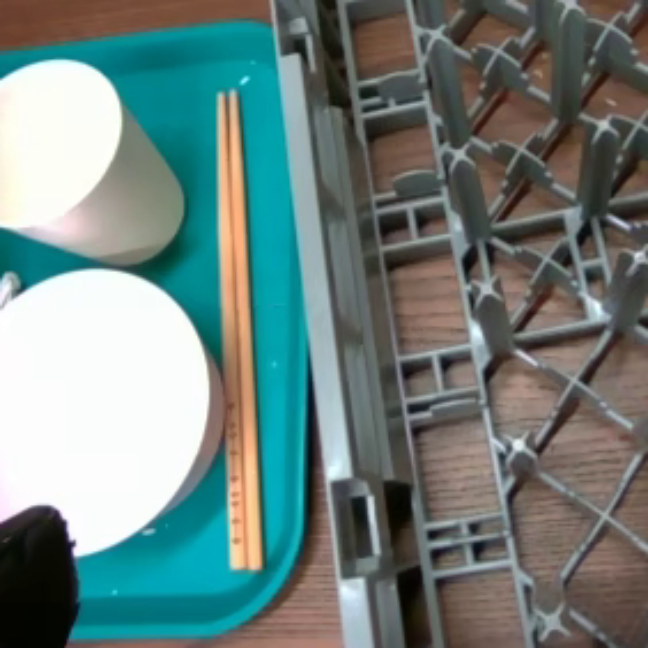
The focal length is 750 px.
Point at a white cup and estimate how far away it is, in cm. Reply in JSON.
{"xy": [60, 173], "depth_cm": 31.5}
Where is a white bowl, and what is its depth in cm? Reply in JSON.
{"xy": [88, 391], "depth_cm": 34.7}
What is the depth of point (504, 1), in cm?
36.9
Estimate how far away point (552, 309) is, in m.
0.33
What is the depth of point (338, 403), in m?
0.24
